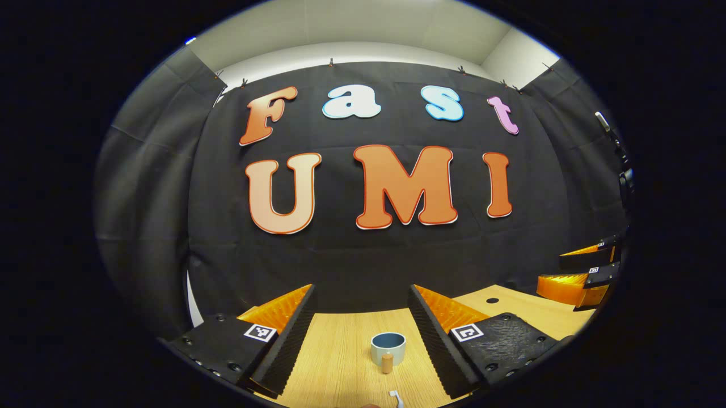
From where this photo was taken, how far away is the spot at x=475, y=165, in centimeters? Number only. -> 57
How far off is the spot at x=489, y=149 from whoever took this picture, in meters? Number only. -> 0.57
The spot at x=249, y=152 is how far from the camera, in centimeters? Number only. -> 54
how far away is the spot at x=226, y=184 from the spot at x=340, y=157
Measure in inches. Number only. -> 18
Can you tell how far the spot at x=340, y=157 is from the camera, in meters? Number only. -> 0.56
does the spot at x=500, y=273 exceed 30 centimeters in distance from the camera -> Yes
